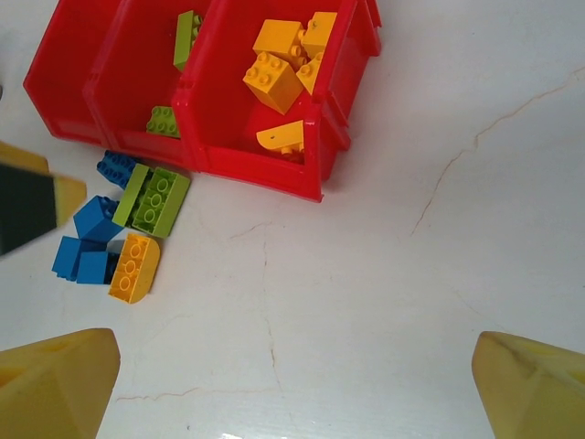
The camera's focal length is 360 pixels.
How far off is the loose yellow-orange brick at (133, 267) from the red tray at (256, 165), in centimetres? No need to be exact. About 16 centimetres.
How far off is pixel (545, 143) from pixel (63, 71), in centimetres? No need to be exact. About 49 centimetres.
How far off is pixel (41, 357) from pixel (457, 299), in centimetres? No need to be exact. About 24 centimetres.
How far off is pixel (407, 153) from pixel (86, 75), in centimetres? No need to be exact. About 40 centimetres.
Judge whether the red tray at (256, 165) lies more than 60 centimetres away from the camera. no
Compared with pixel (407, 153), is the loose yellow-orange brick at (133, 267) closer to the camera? no
